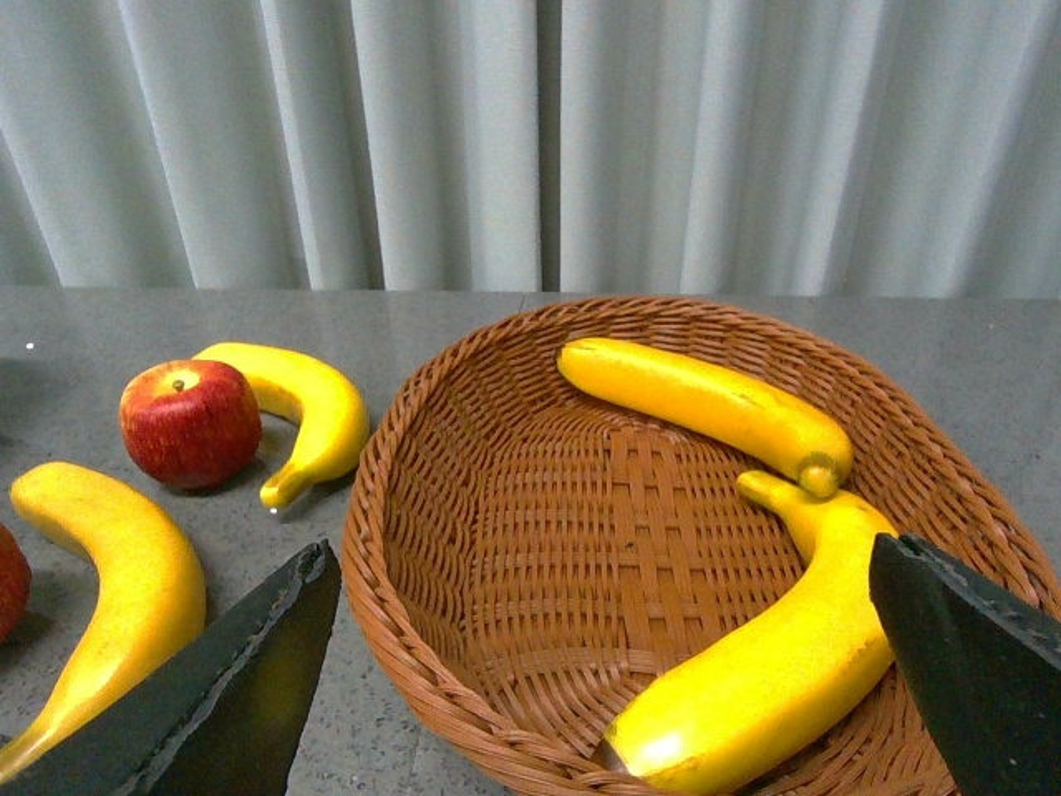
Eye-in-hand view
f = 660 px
the straighter basket banana at column 705, row 403 distance from the curved basket banana at column 780, row 665	17.9 centimetres
the straighter basket banana at column 705, row 403 width estimate	3.9 centimetres
the curved basket banana at column 780, row 665 or the straighter basket banana at column 705, row 403 nearer camera	The curved basket banana
